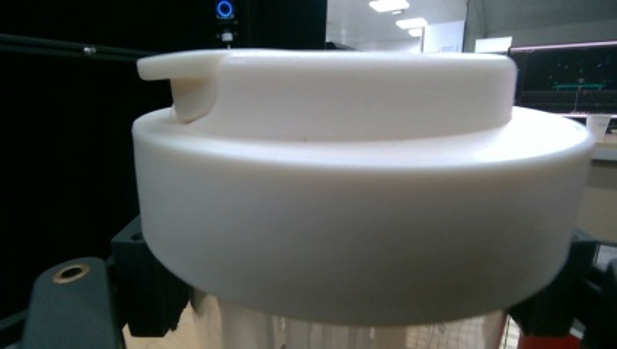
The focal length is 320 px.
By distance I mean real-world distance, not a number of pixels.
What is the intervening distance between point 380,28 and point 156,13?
13.769 feet

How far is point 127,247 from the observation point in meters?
0.075

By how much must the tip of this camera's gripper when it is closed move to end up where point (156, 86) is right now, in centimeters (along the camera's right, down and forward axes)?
(-54.9, -32.7, 101.5)

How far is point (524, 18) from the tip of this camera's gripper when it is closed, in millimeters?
5721

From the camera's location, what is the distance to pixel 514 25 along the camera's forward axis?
14.691 feet

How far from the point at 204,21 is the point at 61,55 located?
0.563 metres

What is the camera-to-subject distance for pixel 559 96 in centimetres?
152.5

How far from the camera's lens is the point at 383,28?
181.36 inches

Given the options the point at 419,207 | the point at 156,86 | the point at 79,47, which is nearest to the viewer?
the point at 419,207

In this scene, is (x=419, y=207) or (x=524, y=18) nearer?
(x=419, y=207)

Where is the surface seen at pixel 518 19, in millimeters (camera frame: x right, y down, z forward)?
(3003, -2212, 4441)

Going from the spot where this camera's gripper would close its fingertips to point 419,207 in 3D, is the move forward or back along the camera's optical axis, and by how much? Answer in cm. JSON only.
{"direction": "back", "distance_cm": 6.5}

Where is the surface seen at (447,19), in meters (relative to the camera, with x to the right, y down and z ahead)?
(1.912, -2.124, 4.271)

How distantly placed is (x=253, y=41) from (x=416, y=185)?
1459mm

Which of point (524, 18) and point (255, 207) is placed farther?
point (524, 18)

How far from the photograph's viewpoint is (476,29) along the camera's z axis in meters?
4.496

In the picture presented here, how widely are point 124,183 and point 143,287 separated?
3.760 feet

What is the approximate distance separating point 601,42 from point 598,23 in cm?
386.5

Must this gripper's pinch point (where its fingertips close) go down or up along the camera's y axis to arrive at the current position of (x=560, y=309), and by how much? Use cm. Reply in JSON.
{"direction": "down", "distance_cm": 2.5}

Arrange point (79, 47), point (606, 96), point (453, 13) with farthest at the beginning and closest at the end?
point (453, 13), point (606, 96), point (79, 47)

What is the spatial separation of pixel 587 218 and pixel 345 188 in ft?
5.425

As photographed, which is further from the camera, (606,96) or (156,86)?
(606,96)

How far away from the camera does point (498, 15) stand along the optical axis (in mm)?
4531

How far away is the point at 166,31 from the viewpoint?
1136 mm

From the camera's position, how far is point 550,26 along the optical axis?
4.305m

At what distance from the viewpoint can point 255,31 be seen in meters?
1.357

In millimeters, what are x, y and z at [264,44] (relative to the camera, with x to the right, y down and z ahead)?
(-188, -573, 1376)
